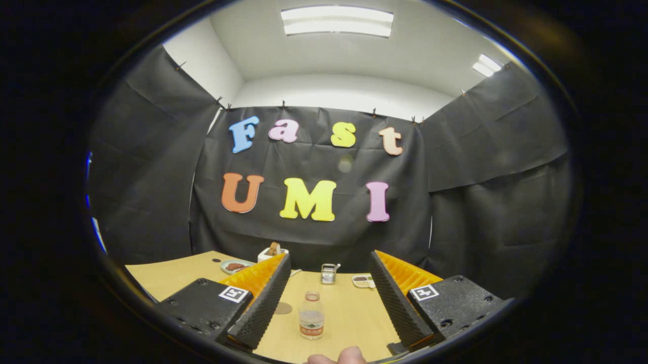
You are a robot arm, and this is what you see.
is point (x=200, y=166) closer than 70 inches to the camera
yes

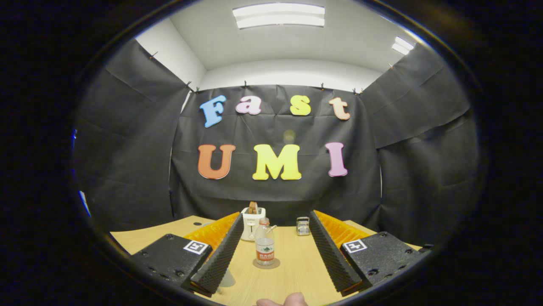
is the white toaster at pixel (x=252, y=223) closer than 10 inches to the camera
no

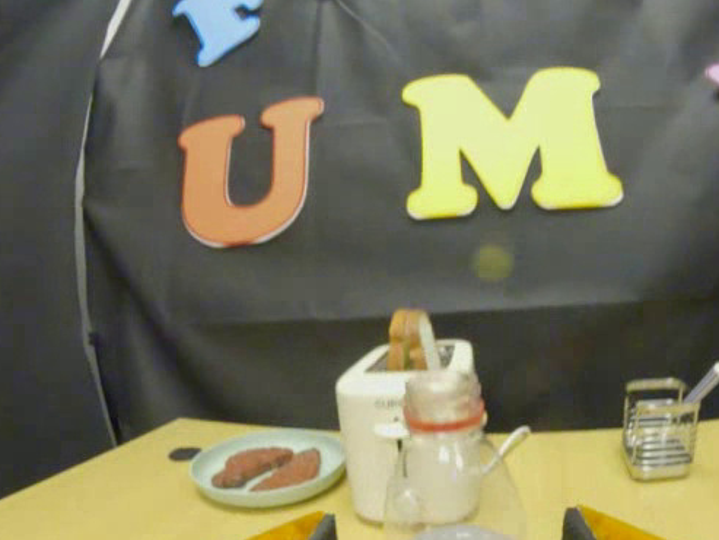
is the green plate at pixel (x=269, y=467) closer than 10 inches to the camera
no

